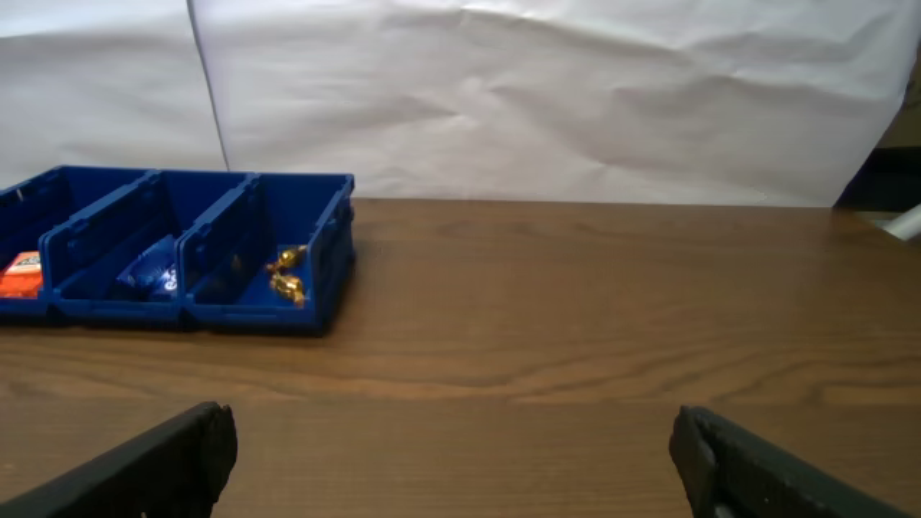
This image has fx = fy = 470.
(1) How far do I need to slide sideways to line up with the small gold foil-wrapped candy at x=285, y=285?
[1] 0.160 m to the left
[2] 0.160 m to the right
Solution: [1]
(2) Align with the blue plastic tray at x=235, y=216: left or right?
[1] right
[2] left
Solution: [2]
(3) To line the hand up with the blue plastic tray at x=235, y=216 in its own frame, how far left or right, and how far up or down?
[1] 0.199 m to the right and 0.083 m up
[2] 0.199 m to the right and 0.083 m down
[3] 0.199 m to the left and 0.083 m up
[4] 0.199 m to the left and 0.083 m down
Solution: [4]
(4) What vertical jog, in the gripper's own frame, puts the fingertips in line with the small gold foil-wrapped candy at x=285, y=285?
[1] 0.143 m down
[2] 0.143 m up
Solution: [1]
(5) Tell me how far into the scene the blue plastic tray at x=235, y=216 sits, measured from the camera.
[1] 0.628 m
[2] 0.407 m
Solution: [2]
